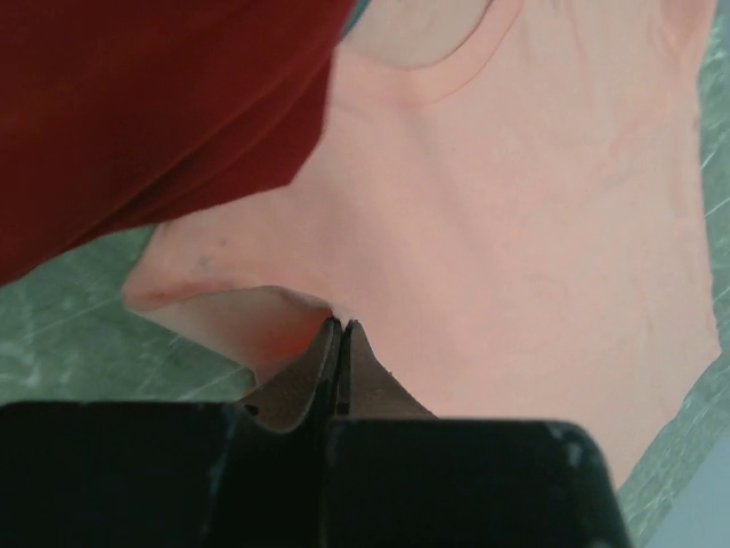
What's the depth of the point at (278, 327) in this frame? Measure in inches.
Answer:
9.9 in
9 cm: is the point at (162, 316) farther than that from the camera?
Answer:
yep
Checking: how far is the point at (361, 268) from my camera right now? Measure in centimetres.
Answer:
27.2 cm
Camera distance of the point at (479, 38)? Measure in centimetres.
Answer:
27.2 cm
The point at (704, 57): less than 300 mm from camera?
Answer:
nope
